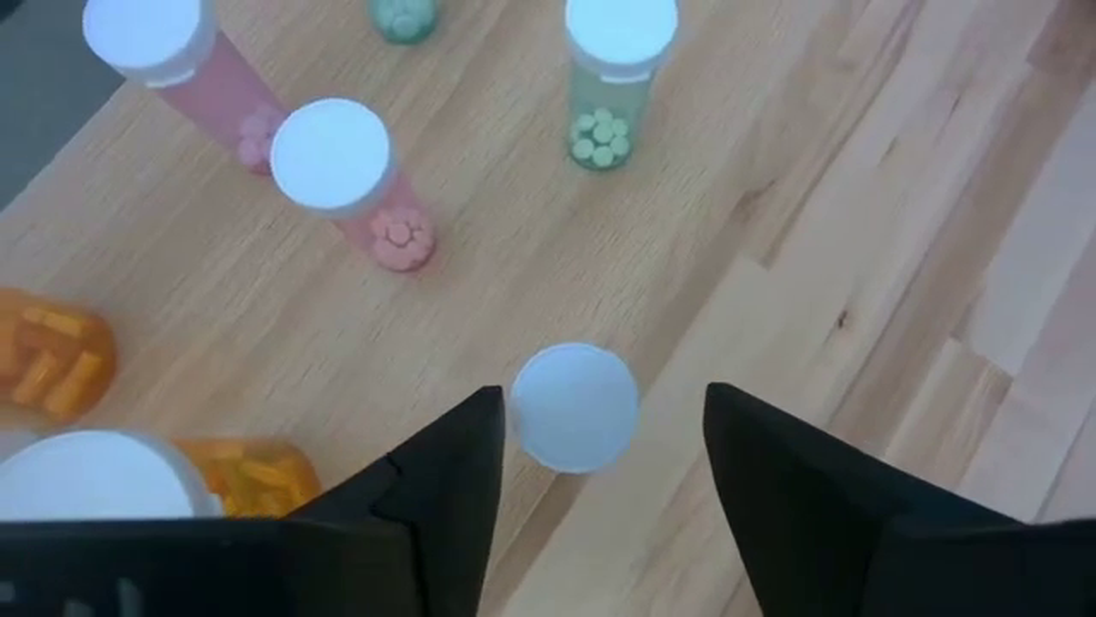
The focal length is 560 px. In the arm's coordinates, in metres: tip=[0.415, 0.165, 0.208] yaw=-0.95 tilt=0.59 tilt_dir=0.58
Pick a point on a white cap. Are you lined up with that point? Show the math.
White cap: at (572, 391)
Spot straight below the gripper: (604, 410)
Gap right in the image ≈ -0.007 m
Gap up in the image ≈ 0.004 m
Image right, in the arm's axes = (cos(yaw), sin(yaw)) = (cos(-0.95), sin(-0.95)) = (0.582, -0.813)
Image up, in the arm's axes = (-sin(yaw), cos(yaw)) = (0.813, 0.582)
Move = gap right × image right + gap up × image up = -0.007 × (0.582, -0.813) + 0.004 × (0.813, 0.582) = (-0.001, 0.008) m
Goal = tip + move = (0.415, 0.165) + (-0.001, 0.008) = (0.414, 0.173) m
Length of the move = √((-0.001)² + 0.008²) = 0.008 m
Lined up (within 0.02 m)? 0.008 < 0.02, so yes
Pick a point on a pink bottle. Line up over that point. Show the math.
Pink bottle: at (158, 40)
Spot straight below the gripper: (604, 410)
Gap right in the image ≈ -0.099 m
Gap up in the image ≈ 0.082 m
Image right, in the arm's axes = (cos(yaw), sin(yaw)) = (cos(-0.95), sin(-0.95)) = (0.582, -0.813)
Image up, in the arm's axes = (-sin(yaw), cos(yaw)) = (0.813, 0.582)
Move = gap right × image right + gap up × image up = -0.099 × (0.582, -0.813) + 0.082 × (0.813, 0.582) = (0.009, 0.128) m
Goal = tip + move = (0.415, 0.165) + (0.009, 0.128) = (0.424, 0.293) m
Length of the move = √(0.009² + 0.128²) = 0.128 m
Lined up before moving (within 0.02 m)? 0.128 ≥ 0.02, so no
